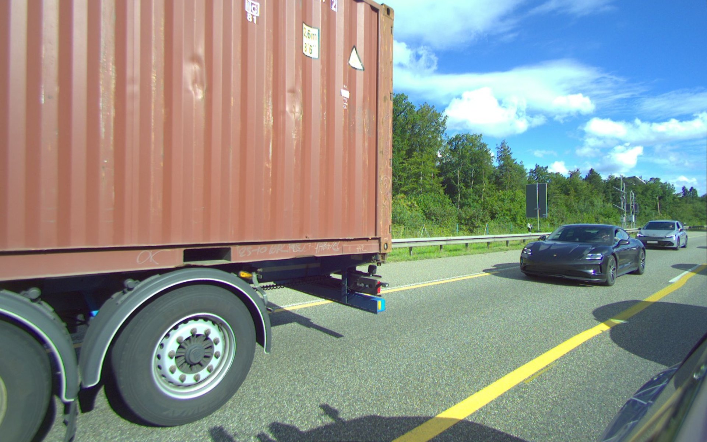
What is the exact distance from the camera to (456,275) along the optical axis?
948cm

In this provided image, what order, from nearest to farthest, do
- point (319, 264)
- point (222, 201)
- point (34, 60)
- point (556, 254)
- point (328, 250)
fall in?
point (34, 60) < point (222, 201) < point (328, 250) < point (319, 264) < point (556, 254)

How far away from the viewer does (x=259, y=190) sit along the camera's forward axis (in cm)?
298

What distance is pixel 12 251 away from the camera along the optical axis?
79.5 inches

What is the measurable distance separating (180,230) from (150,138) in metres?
0.63

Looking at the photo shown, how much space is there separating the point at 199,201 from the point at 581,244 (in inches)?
360

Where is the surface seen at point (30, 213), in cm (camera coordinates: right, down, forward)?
(-181, -2, 208)

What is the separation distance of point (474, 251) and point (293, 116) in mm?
14490

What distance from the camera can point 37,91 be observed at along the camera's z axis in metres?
2.07

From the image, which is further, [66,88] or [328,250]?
[328,250]

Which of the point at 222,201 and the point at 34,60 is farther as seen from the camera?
the point at 222,201

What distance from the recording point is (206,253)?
11.0ft

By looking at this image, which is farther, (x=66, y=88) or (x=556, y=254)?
(x=556, y=254)

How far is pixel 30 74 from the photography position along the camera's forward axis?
205 cm

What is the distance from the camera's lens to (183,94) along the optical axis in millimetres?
2600

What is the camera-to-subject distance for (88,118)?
222 centimetres

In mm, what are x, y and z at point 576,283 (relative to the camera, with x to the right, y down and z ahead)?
(5300, 1501, 8525)

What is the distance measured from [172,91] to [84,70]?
491 millimetres

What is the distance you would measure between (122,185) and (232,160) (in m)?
0.78

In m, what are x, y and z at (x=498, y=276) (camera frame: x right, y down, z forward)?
(3.86, 1.49, 9.41)

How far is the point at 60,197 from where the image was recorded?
2.13 metres

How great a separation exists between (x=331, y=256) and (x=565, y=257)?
22.4 feet

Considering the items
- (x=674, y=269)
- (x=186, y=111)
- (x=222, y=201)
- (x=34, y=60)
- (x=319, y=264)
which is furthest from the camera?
(x=674, y=269)
